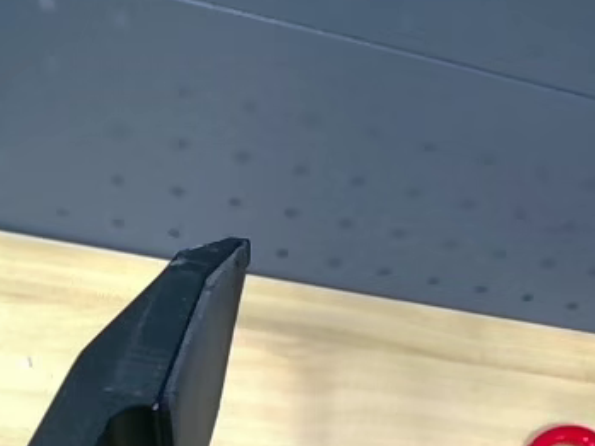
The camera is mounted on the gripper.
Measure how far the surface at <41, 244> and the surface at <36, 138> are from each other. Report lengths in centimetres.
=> 6.6 cm.
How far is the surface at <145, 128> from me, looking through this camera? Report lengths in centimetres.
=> 26.3 cm.
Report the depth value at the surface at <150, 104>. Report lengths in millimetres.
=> 256 mm.
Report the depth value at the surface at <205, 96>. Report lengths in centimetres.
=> 25.2 cm.
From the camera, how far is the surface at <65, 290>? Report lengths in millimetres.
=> 304 mm.
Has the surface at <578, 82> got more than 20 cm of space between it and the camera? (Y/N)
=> Y.
